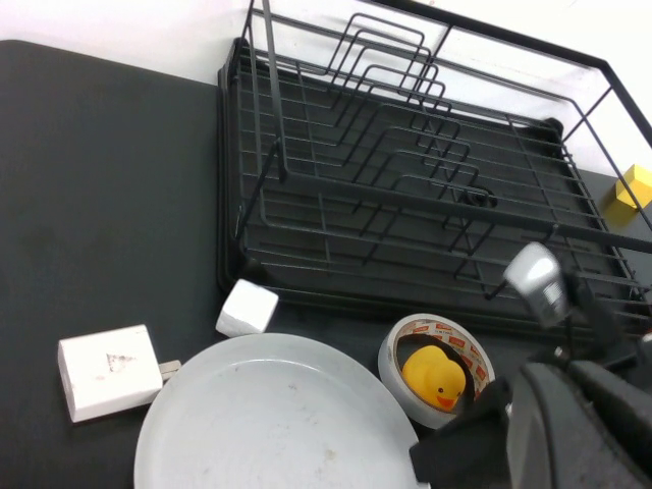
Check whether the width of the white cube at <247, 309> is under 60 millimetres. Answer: Yes
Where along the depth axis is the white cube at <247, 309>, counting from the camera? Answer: Roughly 0.443 metres.
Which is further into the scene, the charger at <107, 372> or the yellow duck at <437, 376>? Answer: The yellow duck, by depth.
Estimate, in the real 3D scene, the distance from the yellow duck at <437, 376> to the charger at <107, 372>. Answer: My estimate is 0.238 metres.
